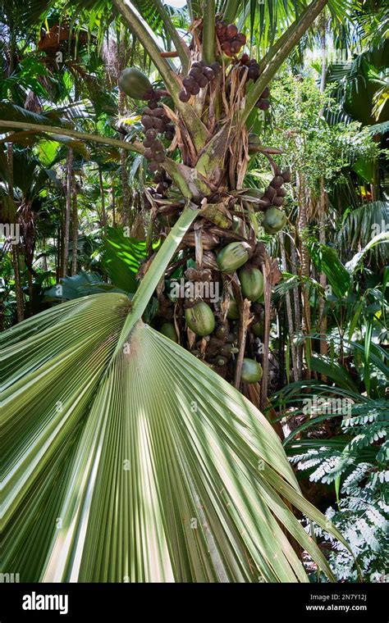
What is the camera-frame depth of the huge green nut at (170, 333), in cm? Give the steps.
Edge pixels: (160, 328), (177, 340)
Physical size across the line of sight ≈ 7.4 cm
Size in pixels = √((177 - 160)² + (340 - 328)²) = 21 px
Focal length ≈ 520 px
Distance = focal length × physical size / size in pixels = 520 × 7.4 / 21 = 183.2 cm
